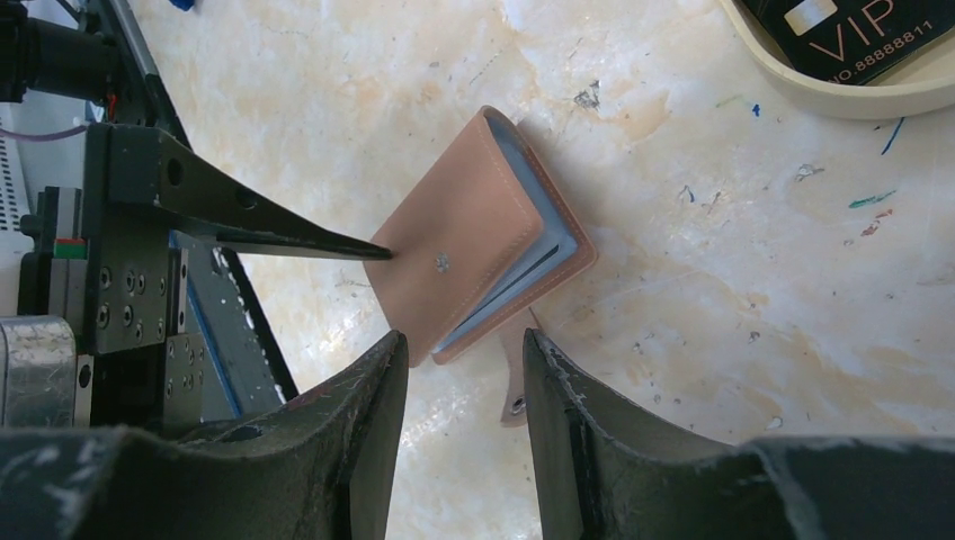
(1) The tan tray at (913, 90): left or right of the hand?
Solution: right
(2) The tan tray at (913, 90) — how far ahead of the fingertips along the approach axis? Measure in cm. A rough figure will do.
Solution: 2 centimeters
